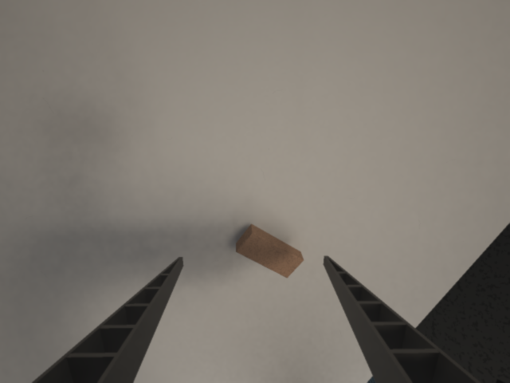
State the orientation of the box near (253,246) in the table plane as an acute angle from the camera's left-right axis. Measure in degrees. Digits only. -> 35
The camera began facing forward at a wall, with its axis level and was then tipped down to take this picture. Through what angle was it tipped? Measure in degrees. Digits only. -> 66
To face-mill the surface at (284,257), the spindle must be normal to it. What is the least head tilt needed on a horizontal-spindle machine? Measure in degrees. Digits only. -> 90
